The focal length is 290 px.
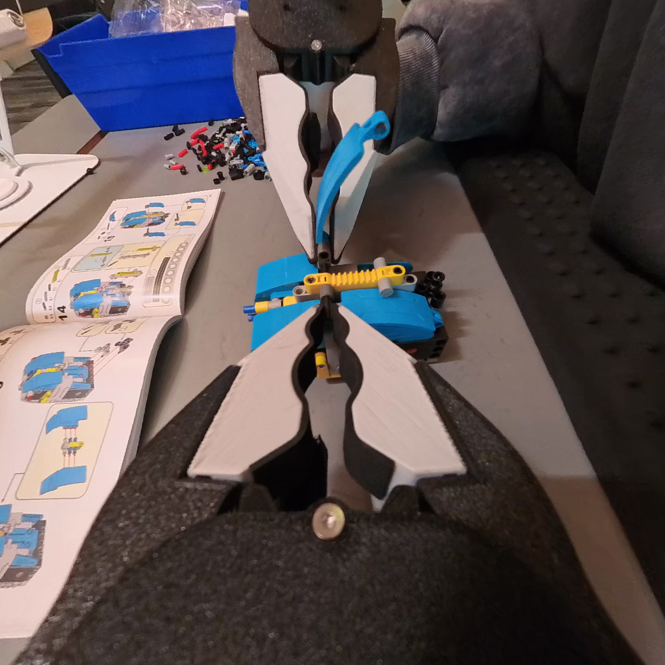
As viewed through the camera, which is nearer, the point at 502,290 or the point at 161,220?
the point at 502,290

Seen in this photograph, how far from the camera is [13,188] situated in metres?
0.356

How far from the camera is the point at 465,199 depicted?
0.980ft

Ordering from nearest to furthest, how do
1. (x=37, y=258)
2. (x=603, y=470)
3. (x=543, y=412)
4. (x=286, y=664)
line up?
(x=286, y=664) → (x=603, y=470) → (x=543, y=412) → (x=37, y=258)

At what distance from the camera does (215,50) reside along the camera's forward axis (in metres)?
0.386

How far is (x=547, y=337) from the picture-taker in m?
0.191

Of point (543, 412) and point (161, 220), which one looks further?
point (161, 220)

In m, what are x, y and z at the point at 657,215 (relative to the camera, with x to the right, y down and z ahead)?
(0.205, -0.073, 0.182)

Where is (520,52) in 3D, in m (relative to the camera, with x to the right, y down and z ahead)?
(0.166, -0.247, 0.257)

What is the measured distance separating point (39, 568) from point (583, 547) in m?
0.264

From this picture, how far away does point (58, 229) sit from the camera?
317 mm

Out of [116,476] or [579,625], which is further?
[116,476]

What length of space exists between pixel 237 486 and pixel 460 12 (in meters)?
0.369

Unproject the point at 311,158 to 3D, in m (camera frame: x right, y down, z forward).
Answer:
(-0.014, -0.115, 0.192)

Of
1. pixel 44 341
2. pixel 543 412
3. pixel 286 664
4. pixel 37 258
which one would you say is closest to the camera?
pixel 286 664

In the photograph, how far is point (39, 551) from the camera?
0.475 feet

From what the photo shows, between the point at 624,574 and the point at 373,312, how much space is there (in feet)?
0.537

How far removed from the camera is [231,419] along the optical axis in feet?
0.246

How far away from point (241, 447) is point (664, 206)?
0.892 feet

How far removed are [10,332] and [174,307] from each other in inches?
4.54

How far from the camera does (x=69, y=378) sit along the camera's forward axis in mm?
187

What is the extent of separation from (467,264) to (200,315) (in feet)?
0.744

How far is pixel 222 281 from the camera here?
0.255m
